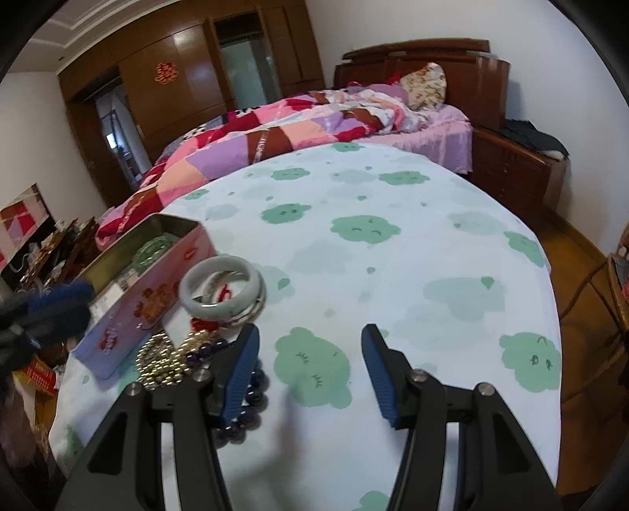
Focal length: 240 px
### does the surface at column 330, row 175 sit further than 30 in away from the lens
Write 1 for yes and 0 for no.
0

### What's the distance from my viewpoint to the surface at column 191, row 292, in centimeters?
Its depth is about 19.2 cm.

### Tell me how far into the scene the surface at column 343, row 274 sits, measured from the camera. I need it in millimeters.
202 mm or so.

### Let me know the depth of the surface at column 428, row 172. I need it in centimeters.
Estimated at 29.0 cm.

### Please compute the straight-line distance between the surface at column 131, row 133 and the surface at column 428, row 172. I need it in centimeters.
Roughly 505.3 cm.

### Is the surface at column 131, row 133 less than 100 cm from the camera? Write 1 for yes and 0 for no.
0

